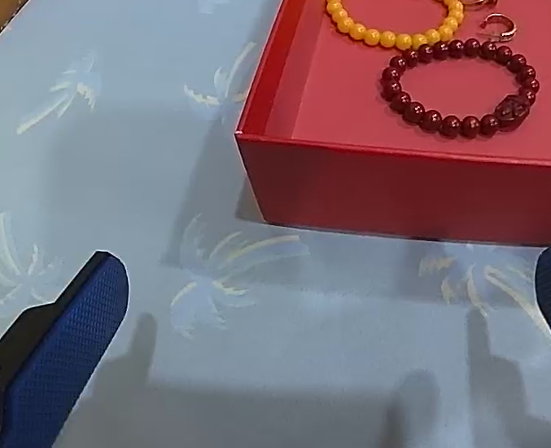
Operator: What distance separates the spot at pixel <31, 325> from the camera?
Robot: approximately 3.2in
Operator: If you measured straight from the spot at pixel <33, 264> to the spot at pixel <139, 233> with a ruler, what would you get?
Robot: approximately 1.8in
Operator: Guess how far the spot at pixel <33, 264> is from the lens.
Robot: approximately 7.1in
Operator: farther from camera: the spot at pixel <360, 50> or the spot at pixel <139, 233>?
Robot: the spot at pixel <360, 50>
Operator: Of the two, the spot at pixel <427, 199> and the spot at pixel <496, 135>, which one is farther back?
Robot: the spot at pixel <496, 135>
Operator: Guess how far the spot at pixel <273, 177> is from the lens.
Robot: approximately 5.9in
